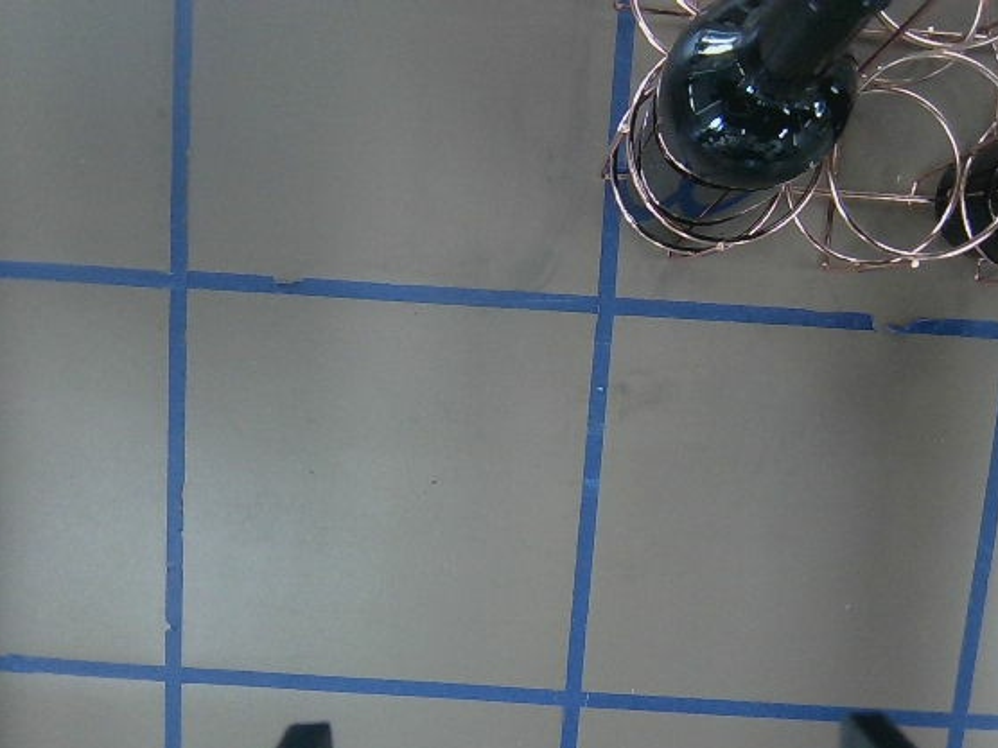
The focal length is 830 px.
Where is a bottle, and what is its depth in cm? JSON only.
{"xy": [760, 76], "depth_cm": 27.5}
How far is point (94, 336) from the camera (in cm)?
47.7
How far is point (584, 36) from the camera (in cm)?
45.2
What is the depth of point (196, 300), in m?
0.474
